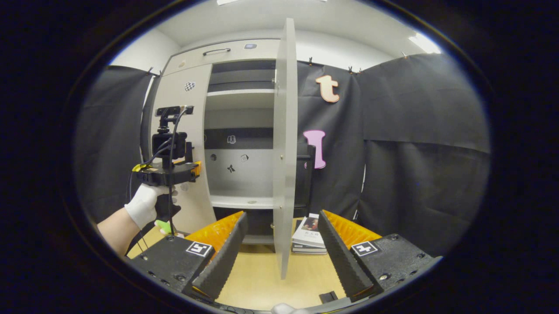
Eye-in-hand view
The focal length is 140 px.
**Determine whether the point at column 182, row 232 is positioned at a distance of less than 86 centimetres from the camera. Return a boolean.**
true

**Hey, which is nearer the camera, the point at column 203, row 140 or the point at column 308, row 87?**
the point at column 203, row 140

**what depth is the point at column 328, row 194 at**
approximately 108.7 centimetres

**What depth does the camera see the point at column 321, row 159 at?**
approximately 101.0 centimetres

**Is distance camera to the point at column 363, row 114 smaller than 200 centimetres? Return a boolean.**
true

